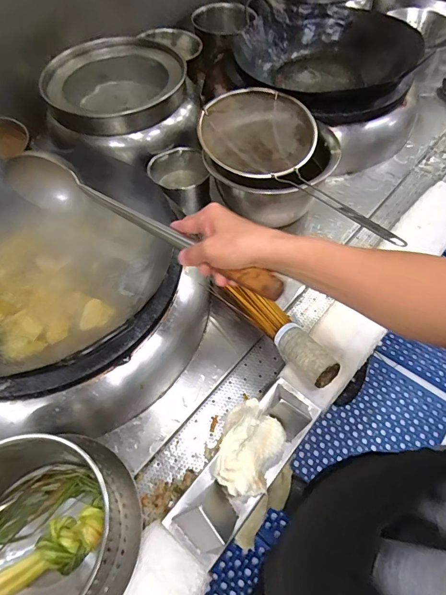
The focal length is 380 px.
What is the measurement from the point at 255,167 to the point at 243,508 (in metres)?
0.587

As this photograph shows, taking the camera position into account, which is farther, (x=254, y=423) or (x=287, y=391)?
(x=287, y=391)

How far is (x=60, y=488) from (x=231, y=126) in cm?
71.1

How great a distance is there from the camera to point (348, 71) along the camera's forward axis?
3.236 ft

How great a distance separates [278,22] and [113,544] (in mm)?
1204

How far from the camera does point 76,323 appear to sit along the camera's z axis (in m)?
0.576

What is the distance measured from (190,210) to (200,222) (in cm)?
40.4

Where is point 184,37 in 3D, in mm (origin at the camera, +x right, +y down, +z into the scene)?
(-108, -740, 1073)

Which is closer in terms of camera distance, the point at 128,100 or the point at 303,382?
the point at 303,382

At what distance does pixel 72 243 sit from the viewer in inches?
25.58

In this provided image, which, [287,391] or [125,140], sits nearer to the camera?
[287,391]

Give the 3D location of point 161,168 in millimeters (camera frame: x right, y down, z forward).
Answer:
(-143, -301, 882)

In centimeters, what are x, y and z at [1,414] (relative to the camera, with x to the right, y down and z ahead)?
(-30.7, 16.2, 52.3)

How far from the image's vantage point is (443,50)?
1.151 metres

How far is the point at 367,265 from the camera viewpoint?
387 millimetres

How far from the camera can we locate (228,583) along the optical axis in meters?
1.084

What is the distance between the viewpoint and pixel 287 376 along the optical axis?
582mm

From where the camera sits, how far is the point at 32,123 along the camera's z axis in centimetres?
93.3

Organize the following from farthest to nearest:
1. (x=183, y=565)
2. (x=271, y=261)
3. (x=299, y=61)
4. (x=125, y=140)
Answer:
(x=299, y=61) → (x=125, y=140) → (x=183, y=565) → (x=271, y=261)

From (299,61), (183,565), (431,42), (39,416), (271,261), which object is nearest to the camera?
(271,261)

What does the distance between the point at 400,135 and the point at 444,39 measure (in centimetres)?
44.4

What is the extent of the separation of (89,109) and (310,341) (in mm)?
702

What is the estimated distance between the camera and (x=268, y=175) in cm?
71.5
